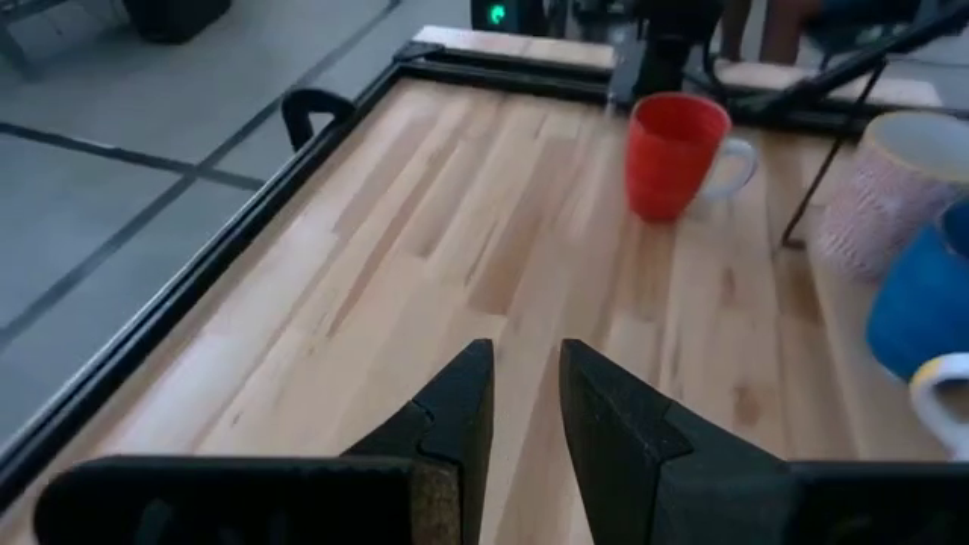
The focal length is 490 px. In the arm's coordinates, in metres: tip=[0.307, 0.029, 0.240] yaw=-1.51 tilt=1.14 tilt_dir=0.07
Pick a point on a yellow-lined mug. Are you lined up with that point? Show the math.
Yellow-lined mug: at (940, 380)
Spot straight below the gripper: below the image
Gap right in the image ~ 0.219 m
Gap up in the image ~ 0.075 m
Image right, in the arm's axes = (cos(yaw), sin(yaw)) = (cos(-1.51), sin(-1.51)) = (0.061, -0.998)
Image up, in the arm's axes = (-sin(yaw), cos(yaw)) = (0.998, 0.061)
Move = gap right * image right + gap up * image up = 0.219 * (0.061, -0.998) + 0.075 * (0.998, 0.061) = (0.088, -0.214) m
New position = tip + move = (0.307, 0.029) + (0.088, -0.214) = (0.395, -0.185) m
Length of the move = sqrt(0.088**2 + (-0.214)**2) = 0.231 m
Lined up (within 0.02 m)? 0.231 >= 0.02, so no
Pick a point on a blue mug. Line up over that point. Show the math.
Blue mug: at (919, 311)
Spot straight below the gripper: below the image
Gap right in the image ~ 0.241 m
Gap up in the image ~ 0.125 m
Image right, in the arm's axes = (cos(yaw), sin(yaw)) = (cos(-1.51), sin(-1.51)) = (0.061, -0.998)
Image up, in the arm's axes = (-sin(yaw), cos(yaw)) = (0.998, 0.061)
Move = gap right * image right + gap up * image up = 0.241 * (0.061, -0.998) + 0.125 * (0.998, 0.061) = (0.139, -0.233) m
New position = tip + move = (0.307, 0.029) + (0.139, -0.233) = (0.446, -0.204) m
Length of the move = sqrt(0.139**2 + (-0.233)**2) = 0.271 m
Lined up before the move (within 0.02 m)? 0.271 >= 0.02, so no
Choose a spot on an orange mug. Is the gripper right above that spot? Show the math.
Orange mug: at (682, 126)
Spot straight below the gripper: below the image
Gap right in the image ~ 0.174 m
Gap up in the image ~ 0.375 m
Image right, in the arm's axes = (cos(yaw), sin(yaw)) = (cos(-1.51), sin(-1.51)) = (0.061, -0.998)
Image up, in the arm's axes = (-sin(yaw), cos(yaw)) = (0.998, 0.061)
Move = gap right * image right + gap up * image up = 0.174 * (0.061, -0.998) + 0.375 * (0.998, 0.061) = (0.385, -0.151) m
New position = tip + move = (0.307, 0.029) + (0.385, -0.151) = (0.692, -0.122) m
Length of the move = sqrt(0.385**2 + (-0.151)**2) = 0.414 m
Lined up (within 0.02 m)? 0.414 >= 0.02, so no
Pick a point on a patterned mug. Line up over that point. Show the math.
Patterned mug: at (906, 182)
Spot straight below the gripper: below the image
Gap right in the image ~ 0.264 m
Gap up in the image ~ 0.207 m
Image right, in the arm's axes = (cos(yaw), sin(yaw)) = (cos(-1.51), sin(-1.51)) = (0.061, -0.998)
Image up, in the arm's axes = (-sin(yaw), cos(yaw)) = (0.998, 0.061)
Move = gap right * image right + gap up * image up = 0.264 * (0.061, -0.998) + 0.207 * (0.998, 0.061) = (0.223, -0.251) m
New position = tip + move = (0.307, 0.029) + (0.223, -0.251) = (0.530, -0.222) m
Length of the move = sqrt(0.223**2 + (-0.251)**2) = 0.336 m
Lined up before the move (within 0.02 m)? 0.336 >= 0.02, so no
